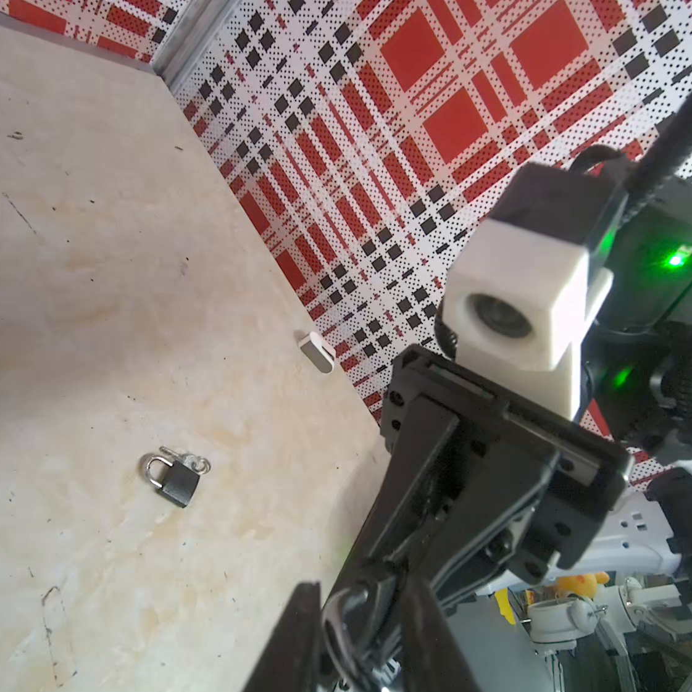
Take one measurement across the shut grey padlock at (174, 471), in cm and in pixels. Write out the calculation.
Physical size: about 5.3 cm
Edges: (146, 453), (197, 486)
Size in pixels = sqrt((197 - 146)^2 + (486 - 453)^2) = 61 px
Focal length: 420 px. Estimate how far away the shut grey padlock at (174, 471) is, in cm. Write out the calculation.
Depth = focal length * physical size / size in pixels = 420 * 5.3 / 61 = 36.5 cm
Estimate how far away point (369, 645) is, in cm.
12.7
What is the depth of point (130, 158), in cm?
53.3
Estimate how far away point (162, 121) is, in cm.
61.8
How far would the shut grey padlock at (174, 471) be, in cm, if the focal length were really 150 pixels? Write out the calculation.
Depth = focal length * physical size / size in pixels = 150 * 5.3 / 61 = 13.0 cm
